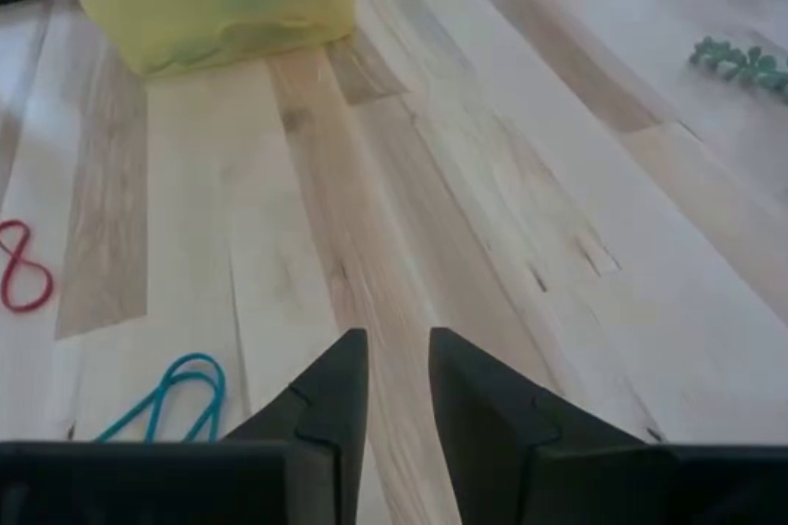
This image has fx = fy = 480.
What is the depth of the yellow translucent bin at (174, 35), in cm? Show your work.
Actual size: about 16.0 cm
Edge pixels: (108, 37), (339, 37)
Apparent size = 339 - 108 = 231 px
Distance from the camera = focal length * actual size / apparent size = 480 * 16.0 / 231 = 33.2 cm
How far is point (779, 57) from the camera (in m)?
0.285
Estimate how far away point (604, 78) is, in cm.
29.3
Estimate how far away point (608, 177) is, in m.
0.247
